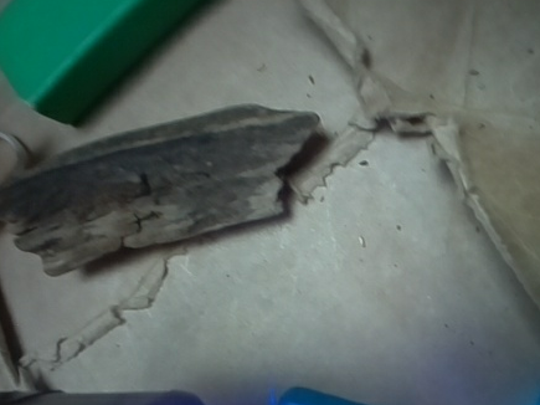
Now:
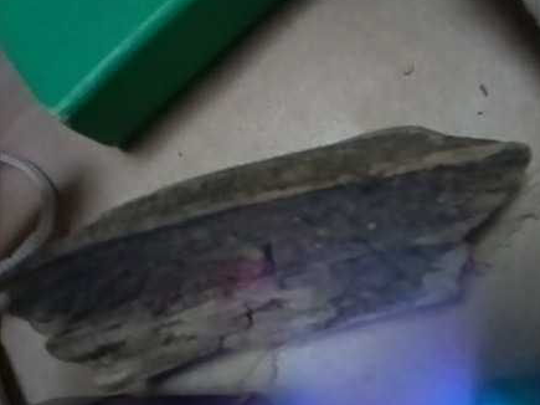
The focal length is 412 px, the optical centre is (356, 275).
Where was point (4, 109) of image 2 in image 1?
out of view
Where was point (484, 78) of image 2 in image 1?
[312, 71]
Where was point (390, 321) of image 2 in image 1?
[242, 236]
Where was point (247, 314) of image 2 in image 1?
[137, 222]
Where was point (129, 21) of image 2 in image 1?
[72, 42]
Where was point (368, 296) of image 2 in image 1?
[213, 211]
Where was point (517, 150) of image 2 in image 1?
[306, 117]
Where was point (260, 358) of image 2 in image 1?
[156, 261]
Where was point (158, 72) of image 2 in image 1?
[93, 73]
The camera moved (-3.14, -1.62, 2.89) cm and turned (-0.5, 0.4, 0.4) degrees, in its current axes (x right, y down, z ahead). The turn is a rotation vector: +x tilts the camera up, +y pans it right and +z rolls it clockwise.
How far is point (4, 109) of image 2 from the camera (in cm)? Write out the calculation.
Same point in image 1: out of view, so can't triangulate
Depth by eye ≈ 6.5 cm
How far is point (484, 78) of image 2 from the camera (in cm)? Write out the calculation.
Same point in image 1: (312, 71)
Lens distortion: small
With the camera's turn undone = (312, 71) rotated by (0.5, -0.4, -0.4) degrees = (307, 67)
Shift in x = 307 - 484 = -177 px
Pixels from centre = 307 - 356 = -49 px
Depth = (focal length * move right - pixels from centre * move ahead) / shift = (412 * (-3.14) - (-49) * 2.89) / (-177) = (-1293.68 - (-141.61)) / (-177) = -1152.07 / (-177) = 6.5 cm
